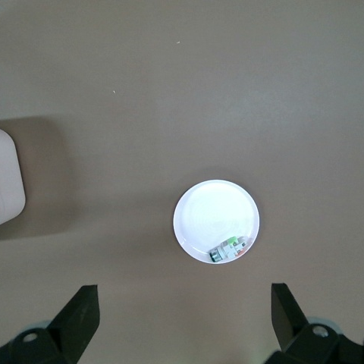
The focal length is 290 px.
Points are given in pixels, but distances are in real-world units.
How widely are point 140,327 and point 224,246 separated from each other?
283mm

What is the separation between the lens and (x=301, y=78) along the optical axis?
594 millimetres

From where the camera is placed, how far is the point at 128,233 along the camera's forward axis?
26.12 inches

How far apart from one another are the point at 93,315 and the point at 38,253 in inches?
24.18

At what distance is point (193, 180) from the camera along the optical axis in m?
0.638

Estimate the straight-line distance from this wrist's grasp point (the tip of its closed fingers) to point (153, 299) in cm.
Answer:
56.0

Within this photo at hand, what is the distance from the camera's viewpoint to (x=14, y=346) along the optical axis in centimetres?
10.4

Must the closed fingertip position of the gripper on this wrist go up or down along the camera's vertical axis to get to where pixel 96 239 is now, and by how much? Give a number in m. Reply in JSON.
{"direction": "down", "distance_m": 0.068}

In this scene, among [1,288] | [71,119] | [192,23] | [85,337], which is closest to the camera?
[85,337]

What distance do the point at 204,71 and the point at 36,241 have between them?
20.80 inches

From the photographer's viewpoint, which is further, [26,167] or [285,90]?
[26,167]

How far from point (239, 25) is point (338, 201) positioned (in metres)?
0.430

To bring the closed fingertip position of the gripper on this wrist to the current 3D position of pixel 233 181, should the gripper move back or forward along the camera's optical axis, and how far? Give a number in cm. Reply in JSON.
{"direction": "forward", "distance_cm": 46.8}

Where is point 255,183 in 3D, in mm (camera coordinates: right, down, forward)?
(159, 2, 628)

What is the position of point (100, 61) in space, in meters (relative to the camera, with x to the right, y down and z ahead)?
(-0.169, -0.252, 0.623)

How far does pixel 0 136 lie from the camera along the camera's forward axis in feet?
1.970

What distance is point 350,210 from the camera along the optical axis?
2.027ft

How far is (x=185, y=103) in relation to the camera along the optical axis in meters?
0.620

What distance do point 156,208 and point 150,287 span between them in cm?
18.5

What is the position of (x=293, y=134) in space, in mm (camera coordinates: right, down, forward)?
(238, -101, 609)

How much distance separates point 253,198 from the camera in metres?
0.632

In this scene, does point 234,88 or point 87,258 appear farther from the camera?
point 87,258

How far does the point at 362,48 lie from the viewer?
22.69 inches

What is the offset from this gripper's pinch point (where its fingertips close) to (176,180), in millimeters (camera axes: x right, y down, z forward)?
(-12, -65, 477)

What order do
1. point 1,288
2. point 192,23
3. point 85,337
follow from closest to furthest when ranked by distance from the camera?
point 85,337 → point 192,23 → point 1,288

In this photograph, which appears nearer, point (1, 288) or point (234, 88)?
point (234, 88)

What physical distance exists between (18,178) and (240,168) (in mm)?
471
